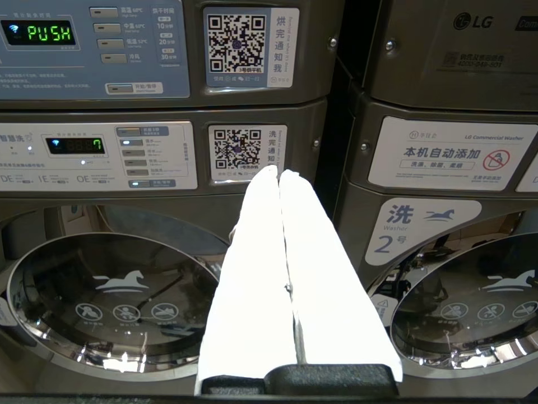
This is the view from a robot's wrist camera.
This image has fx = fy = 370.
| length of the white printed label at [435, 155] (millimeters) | 191 |
